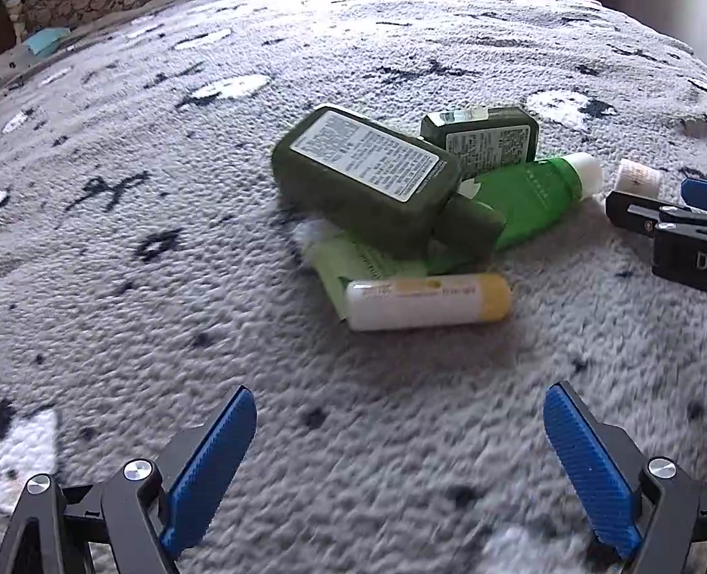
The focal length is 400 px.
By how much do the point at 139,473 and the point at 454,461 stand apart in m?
0.10

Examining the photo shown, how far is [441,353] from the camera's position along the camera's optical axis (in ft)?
0.49

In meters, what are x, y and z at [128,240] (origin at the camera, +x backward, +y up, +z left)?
(-0.209, 0.027, 0.136)

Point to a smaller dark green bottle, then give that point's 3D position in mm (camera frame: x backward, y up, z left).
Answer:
(481, 141), at (-189, 76, -65)

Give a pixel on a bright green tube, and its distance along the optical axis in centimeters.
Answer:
(530, 198), 18.5 centimeters

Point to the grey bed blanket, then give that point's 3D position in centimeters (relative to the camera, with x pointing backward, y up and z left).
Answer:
(80,266), at (-20.1, 1.1, 16.9)

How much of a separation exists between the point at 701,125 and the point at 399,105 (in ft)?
1.06

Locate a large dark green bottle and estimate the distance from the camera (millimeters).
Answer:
(366,179), 157 millimeters

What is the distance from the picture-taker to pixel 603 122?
0.26m

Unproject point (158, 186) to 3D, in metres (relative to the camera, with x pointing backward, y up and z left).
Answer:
(-0.244, 0.068, 0.136)

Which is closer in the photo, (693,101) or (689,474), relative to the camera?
(689,474)

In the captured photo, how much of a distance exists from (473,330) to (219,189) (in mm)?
170

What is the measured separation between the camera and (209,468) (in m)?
0.08

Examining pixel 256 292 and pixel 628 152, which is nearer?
pixel 256 292

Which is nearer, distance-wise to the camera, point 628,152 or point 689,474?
point 689,474

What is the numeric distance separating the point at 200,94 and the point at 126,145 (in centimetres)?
9.1

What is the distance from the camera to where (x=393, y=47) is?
0.36 metres

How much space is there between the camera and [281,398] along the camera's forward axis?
142mm

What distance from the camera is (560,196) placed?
18.5 cm

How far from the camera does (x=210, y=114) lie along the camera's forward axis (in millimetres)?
303

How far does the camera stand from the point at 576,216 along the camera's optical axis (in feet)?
0.63
